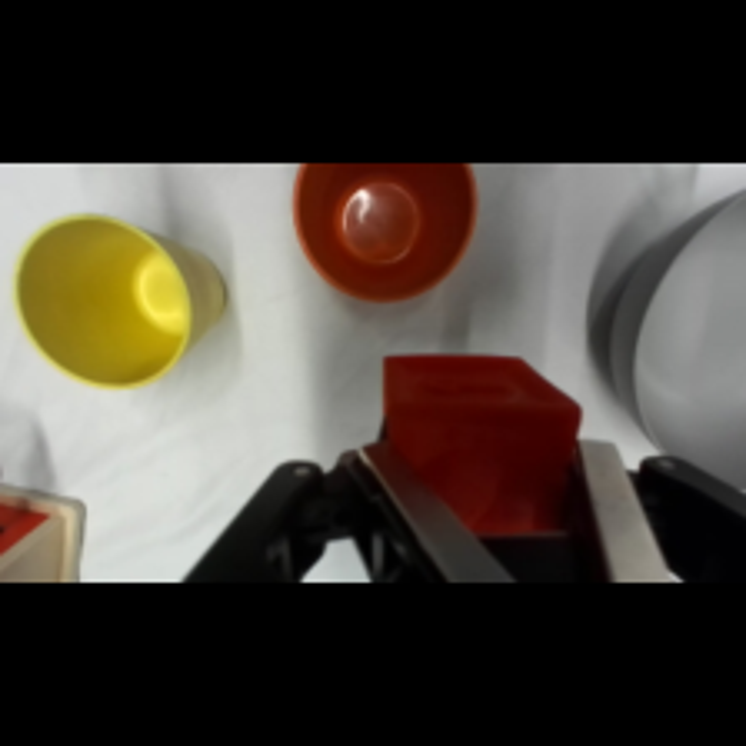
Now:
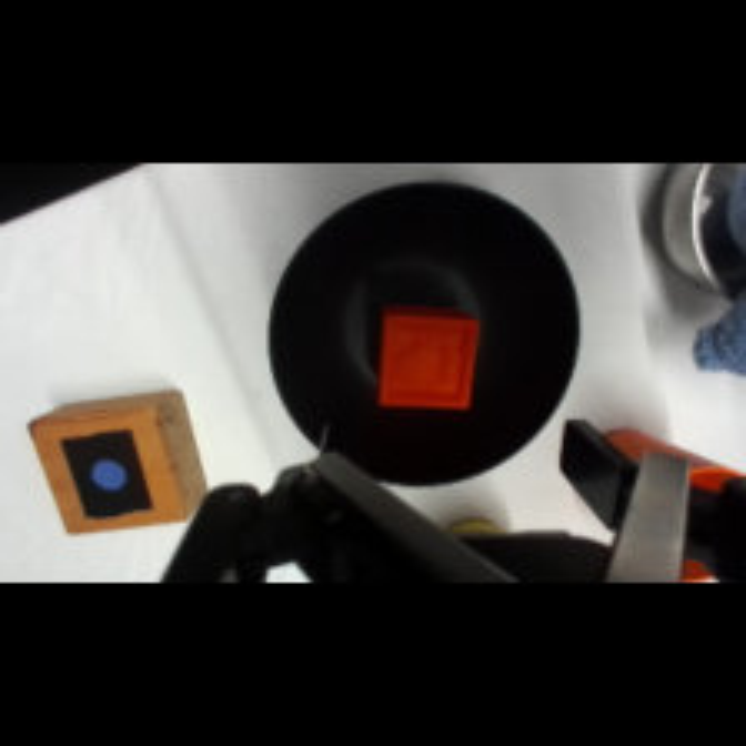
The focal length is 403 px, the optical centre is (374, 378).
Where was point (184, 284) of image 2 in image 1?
out of view
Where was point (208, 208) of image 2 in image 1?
out of view
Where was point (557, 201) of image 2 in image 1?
out of view
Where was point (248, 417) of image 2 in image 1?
out of view
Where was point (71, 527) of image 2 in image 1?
out of view
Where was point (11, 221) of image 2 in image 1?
out of view
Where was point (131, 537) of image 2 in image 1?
out of view
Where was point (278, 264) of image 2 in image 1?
out of view
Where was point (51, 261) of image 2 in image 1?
out of view
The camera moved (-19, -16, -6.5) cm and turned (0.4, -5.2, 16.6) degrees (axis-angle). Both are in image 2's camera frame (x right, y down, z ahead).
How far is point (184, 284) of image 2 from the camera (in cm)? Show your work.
Match in image 1: out of view, so can't triangulate
Depth ≈ 27.8 cm
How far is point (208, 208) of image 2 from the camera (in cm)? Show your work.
Match in image 1: out of view, so can't triangulate
Depth ≈ 26.5 cm
